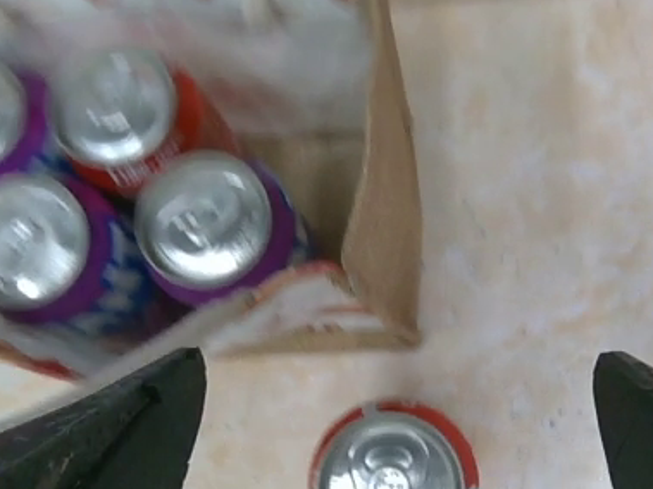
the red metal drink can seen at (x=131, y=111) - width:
61 millimetres
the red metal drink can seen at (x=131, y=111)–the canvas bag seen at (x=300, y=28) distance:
78 millimetres
